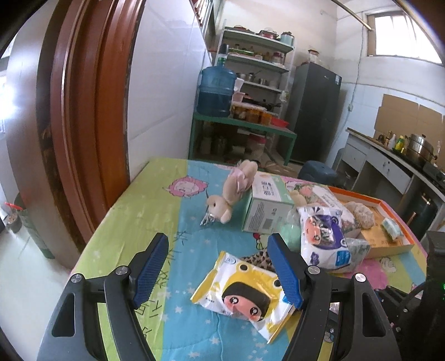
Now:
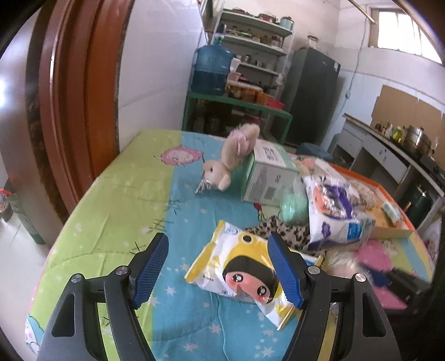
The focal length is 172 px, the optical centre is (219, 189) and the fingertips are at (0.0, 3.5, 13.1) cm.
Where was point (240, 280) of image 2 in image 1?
[236, 302]
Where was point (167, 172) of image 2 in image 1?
[174, 204]
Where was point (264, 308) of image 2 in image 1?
[256, 325]
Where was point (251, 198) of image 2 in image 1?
[251, 228]
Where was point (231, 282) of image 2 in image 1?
[228, 304]
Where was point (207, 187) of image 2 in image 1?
[211, 220]
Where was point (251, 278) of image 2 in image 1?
[245, 300]
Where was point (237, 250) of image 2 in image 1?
[235, 277]
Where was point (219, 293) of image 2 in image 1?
[218, 312]
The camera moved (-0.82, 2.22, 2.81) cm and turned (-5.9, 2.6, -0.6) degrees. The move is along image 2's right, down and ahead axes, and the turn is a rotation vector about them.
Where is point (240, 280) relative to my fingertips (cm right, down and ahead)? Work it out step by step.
Match in image 1: (236, 302)
Lens distortion: large, but it mostly cancels out here
Corrected for the turn = (236, 302) rotated by (5.9, -2.6, 0.6) degrees = (226, 278)
Parallax in x = 226 - 240 = -14 px
Pixels from centre = 226 - 219 = 7 px
Depth = (focal length * move right - pixels from centre * move ahead) / parallax = (172 * (-0.82) - 7 * 2.81) / (-14) = (-141.04 - 19.67) / (-14) = -160.71 / (-14) = 11.5 cm
Right of the camera ~ 1.6 cm
Down from the camera ~ 6.8 cm
From the fingertips = (right, down, depth) - fingertips = (1.6, 6.8, 11.5) - (0.0, 3.5, 13.1) = (1.6, 3.3, -1.6) cm
Would the fingertips close on that exact spot? no
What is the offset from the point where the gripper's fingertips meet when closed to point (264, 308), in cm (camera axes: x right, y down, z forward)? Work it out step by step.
Match in image 1: (256, 325)
Lens distortion: too large to triangulate
Estimated depth ~ 11.6 cm
Right of the camera ~ 3.8 cm
Down from the camera ~ 10.0 cm
From the fingertips = (right, down, depth) - fingertips = (3.8, 10.0, 11.6) - (0.0, 3.5, 13.1) = (3.8, 6.5, -1.5) cm
Would the fingertips close on that exact spot? no
